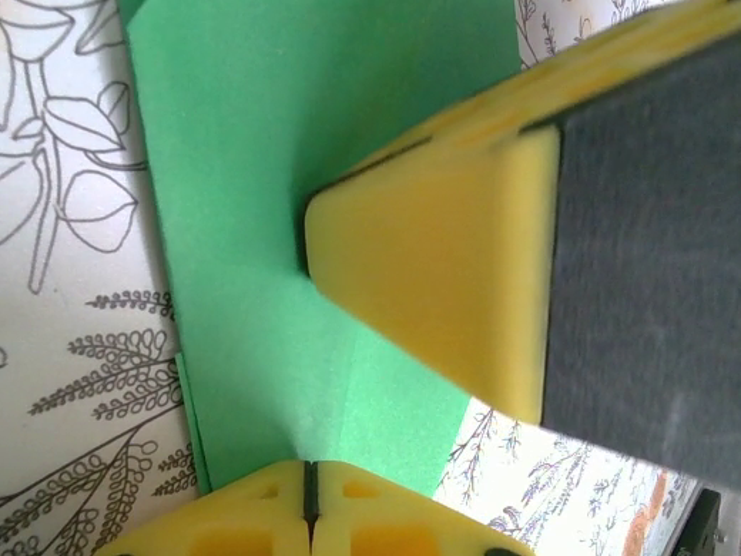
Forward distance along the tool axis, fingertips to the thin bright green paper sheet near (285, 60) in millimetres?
Something like 16 mm.
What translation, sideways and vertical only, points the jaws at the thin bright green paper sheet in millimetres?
The offset is 4 mm to the left and 66 mm up.
